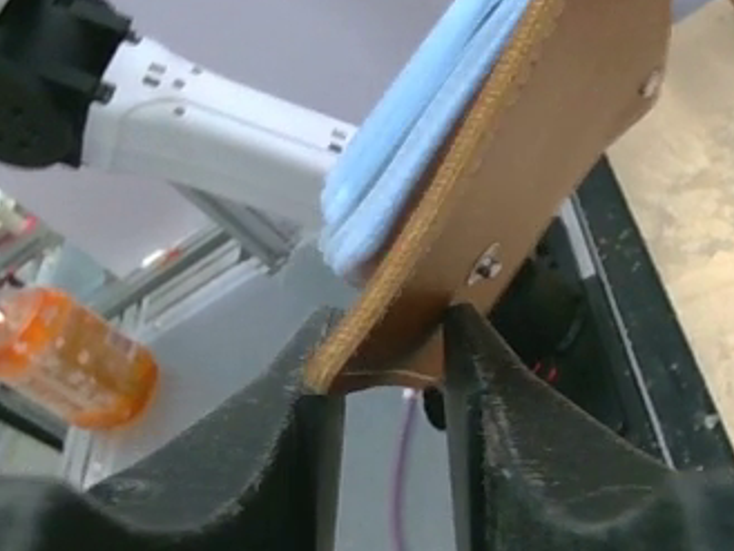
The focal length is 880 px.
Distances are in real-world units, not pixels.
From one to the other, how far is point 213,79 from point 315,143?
66 mm

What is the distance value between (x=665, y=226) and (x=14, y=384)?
1.933ft

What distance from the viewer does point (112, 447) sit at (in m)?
0.870

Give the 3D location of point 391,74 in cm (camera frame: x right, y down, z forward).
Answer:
(2.2, -18.1, 78.3)

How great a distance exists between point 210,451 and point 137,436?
0.808 meters

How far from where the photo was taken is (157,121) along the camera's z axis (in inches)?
17.92

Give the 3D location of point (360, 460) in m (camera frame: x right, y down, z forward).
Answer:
(-0.004, 0.133, 0.640)

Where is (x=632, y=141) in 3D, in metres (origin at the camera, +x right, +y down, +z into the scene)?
(0.203, -0.102, 0.658)

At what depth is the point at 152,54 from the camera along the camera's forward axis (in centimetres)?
47.0

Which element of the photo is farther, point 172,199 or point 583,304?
point 172,199

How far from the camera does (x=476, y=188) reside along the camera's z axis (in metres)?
0.141

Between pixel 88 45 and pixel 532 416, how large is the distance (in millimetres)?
419

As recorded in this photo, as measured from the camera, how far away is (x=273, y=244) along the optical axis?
86.9 centimetres

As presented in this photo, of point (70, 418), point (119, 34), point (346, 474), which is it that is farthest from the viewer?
point (70, 418)

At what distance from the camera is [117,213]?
1.077 meters

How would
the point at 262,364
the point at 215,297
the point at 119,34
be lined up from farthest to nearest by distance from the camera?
the point at 215,297, the point at 262,364, the point at 119,34

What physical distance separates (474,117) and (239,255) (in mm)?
824

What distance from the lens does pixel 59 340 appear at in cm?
80.2

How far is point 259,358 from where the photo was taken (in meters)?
0.804

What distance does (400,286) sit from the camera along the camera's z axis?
0.134 metres

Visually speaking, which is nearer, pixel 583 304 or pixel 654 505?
pixel 654 505

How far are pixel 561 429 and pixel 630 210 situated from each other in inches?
21.98

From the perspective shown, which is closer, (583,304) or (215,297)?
(583,304)
